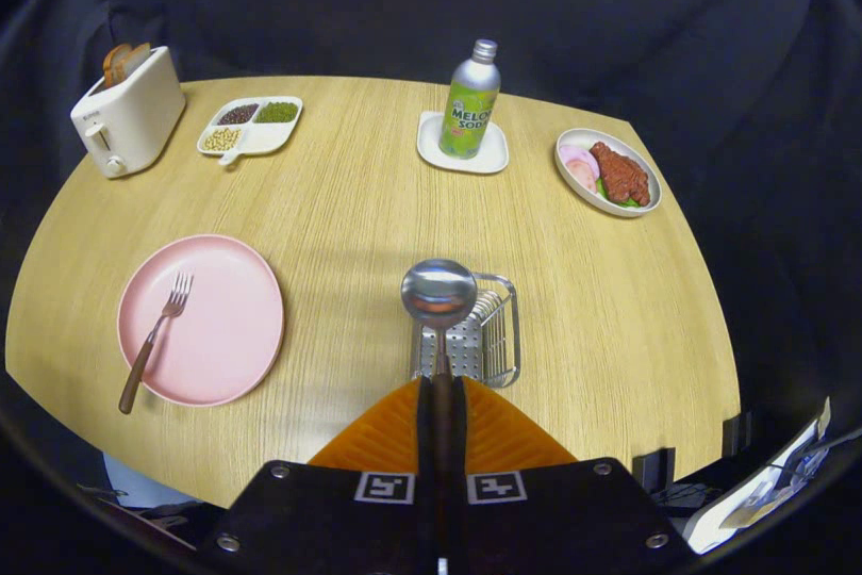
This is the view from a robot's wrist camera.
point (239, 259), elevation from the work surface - 15 mm
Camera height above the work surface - 323 mm
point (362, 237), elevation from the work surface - 0 mm
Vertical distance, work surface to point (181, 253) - 21 mm
